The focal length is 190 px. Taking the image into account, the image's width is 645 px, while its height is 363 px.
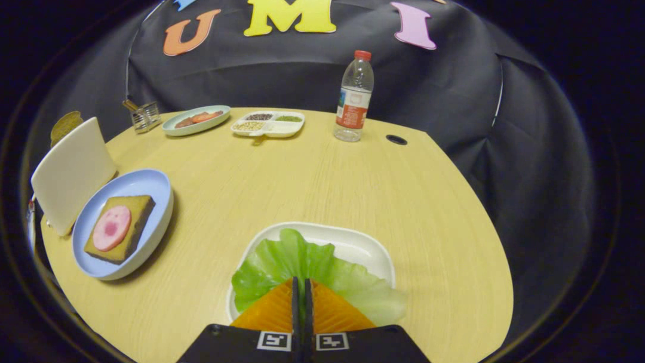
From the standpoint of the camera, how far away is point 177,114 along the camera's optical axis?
43.8 centimetres

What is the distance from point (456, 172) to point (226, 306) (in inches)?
19.63

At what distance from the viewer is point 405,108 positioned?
65.0 cm

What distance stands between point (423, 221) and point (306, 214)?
0.522ft

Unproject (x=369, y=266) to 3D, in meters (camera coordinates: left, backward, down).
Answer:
(-0.048, -0.169, 0.095)

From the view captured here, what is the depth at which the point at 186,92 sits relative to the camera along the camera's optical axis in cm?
59.8

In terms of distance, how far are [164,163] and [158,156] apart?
5.8 cm

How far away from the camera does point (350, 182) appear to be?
285 millimetres

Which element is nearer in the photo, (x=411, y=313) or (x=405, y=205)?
(x=411, y=313)

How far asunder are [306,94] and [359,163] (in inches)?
18.65

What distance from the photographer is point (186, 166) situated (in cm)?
28.7

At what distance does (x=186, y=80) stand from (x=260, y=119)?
56.2 cm

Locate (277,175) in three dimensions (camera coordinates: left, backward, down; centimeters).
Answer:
(6.7, -28.4, -1.1)

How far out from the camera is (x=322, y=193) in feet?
0.85

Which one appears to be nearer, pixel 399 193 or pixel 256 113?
pixel 399 193

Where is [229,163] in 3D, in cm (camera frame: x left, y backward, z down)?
(15.8, -30.0, -3.8)

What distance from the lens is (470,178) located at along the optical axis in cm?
69.1

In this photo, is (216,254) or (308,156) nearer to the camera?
(216,254)

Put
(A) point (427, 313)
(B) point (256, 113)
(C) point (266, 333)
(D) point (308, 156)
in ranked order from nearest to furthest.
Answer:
1. (C) point (266, 333)
2. (A) point (427, 313)
3. (D) point (308, 156)
4. (B) point (256, 113)

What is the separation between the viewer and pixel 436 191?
29.6 cm

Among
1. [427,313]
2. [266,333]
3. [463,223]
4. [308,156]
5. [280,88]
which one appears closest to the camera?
[266,333]

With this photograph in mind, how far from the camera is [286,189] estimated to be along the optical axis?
0.26 m

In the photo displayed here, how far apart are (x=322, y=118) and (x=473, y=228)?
0.47m
